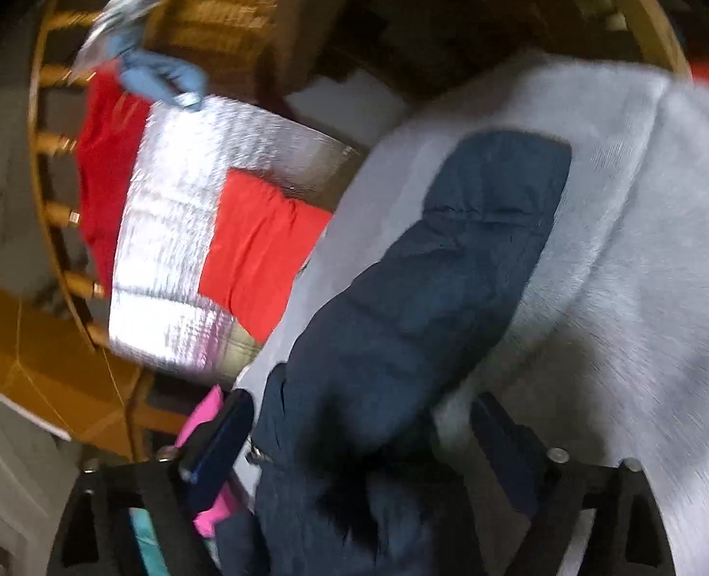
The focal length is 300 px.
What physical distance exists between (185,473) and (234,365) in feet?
3.61

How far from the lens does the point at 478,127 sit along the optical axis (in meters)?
0.25

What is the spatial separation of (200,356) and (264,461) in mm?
773

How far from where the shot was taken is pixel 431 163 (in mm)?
306

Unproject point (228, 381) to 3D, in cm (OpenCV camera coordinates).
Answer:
(-50.6, 36.9, 107.6)

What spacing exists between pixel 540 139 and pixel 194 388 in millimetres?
1262

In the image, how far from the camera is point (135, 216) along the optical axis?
0.71 meters

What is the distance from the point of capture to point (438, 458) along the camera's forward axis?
0.556 ft

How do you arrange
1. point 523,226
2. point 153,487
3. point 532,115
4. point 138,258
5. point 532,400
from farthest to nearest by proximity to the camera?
point 138,258, point 532,115, point 523,226, point 532,400, point 153,487

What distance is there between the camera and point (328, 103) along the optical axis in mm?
726

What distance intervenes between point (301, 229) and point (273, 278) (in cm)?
13.6

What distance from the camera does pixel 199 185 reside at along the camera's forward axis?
738 millimetres

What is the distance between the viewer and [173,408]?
2.966ft

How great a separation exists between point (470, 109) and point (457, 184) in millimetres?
155

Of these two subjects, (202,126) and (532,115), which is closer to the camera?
(532,115)

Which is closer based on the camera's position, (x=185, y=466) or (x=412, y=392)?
(x=185, y=466)

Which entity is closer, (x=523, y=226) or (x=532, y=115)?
(x=523, y=226)

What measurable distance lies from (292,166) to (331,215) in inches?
9.41

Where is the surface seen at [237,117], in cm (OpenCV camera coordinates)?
(-31.3, -46.2, 65.9)

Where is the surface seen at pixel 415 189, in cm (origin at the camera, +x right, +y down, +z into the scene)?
(6.8, -11.2, 32.2)

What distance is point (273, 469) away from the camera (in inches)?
14.04

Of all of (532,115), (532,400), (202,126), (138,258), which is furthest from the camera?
(138,258)

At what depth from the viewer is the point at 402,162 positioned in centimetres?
37.7
